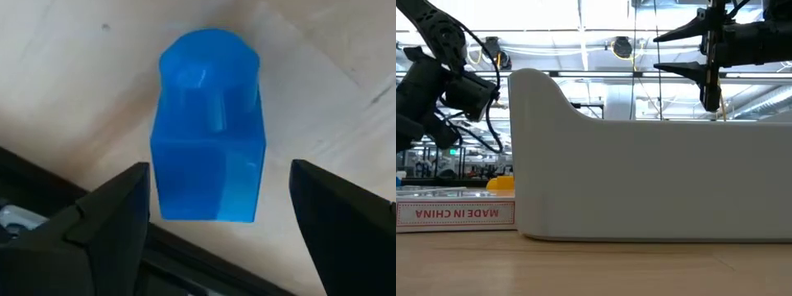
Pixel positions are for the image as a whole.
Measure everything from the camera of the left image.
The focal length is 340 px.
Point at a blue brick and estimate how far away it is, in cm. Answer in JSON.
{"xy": [208, 147], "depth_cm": 9.4}
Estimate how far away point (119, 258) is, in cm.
7.6
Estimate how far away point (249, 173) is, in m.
0.097
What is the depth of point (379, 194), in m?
0.155
